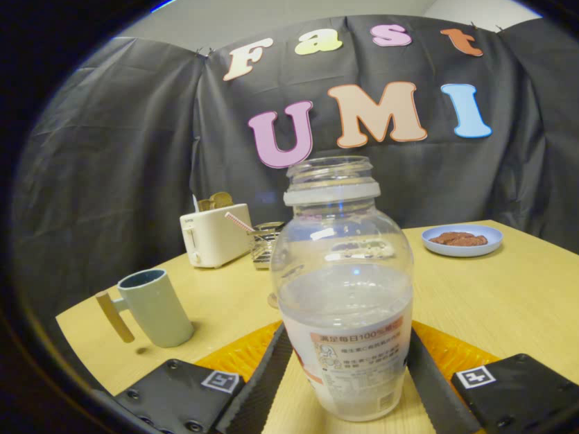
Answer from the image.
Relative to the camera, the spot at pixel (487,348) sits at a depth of 11.1 centimetres.
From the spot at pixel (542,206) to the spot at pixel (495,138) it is 36.7 centimetres.
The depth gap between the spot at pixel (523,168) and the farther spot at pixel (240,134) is 52.2 centimetres.
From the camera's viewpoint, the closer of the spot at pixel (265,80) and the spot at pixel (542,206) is the spot at pixel (542,206).
